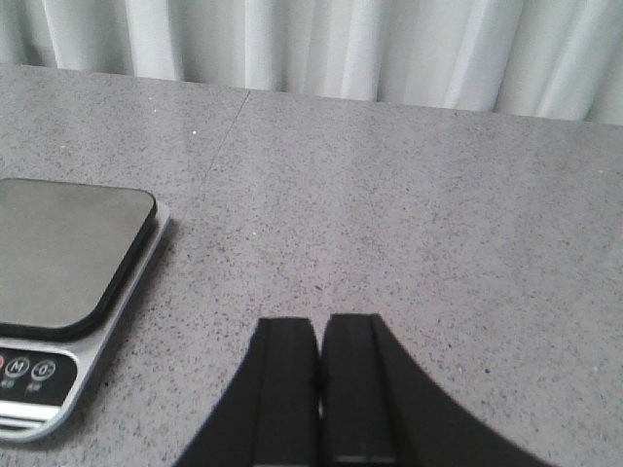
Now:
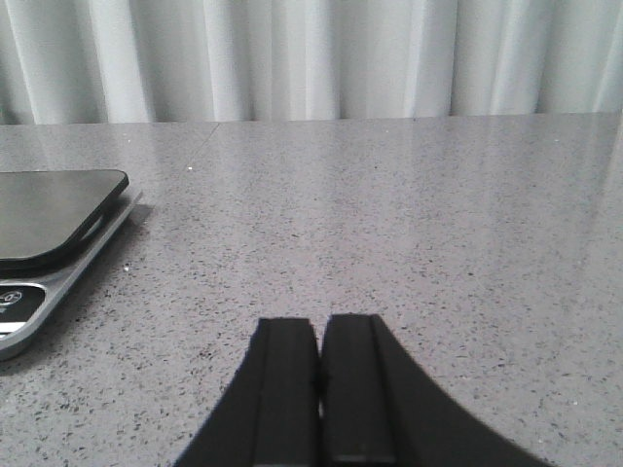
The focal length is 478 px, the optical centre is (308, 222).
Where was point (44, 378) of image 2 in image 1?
[77, 461]
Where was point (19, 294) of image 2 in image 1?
[53, 365]
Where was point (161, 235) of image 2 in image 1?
[186, 269]
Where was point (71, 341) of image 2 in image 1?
[101, 412]
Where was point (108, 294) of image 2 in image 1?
[135, 351]
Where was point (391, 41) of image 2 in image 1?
[446, 24]
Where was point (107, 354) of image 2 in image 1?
[135, 432]
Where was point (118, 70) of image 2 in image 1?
[146, 21]
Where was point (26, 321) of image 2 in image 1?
[60, 406]
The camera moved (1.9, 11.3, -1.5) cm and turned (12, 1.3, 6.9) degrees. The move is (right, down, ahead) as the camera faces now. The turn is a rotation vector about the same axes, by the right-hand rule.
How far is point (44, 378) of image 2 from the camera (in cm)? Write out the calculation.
In image 1: (77, 461)
Lens distortion: small
Corrected for the turn = (77, 461) rotated by (-12, -1.3, -6.9) degrees = (69, 640)
Disparity in y = 640 - 378 = 262 px
Pixels from centre = 640 - 222 = 418 px
Depth = (focal length * move down - pixels from centre * move ahead) / disparity = (478 * 11.3 - 418 * (-1.5)) / 262 = (5401.4 - (-627)) / 262 = 6028.4 / 262 = 23.0 cm
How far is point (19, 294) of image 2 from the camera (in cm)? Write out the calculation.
In image 1: (53, 365)
Lens distortion: small
Corrected for the turn = (53, 365) rotated by (-12, -1.3, -6.9) degrees = (40, 521)
Disparity in y = 521 - 294 = 227 px
Pixels from centre = 521 - 222 = 299 px
Depth = (focal length * move down - pixels from centre * move ahead) / disparity = (478 * 11.3 - 299 * (-1.5)) / 227 = (5401.4 - (-448.5)) / 227 = 5849.9 / 227 = 25.8 cm
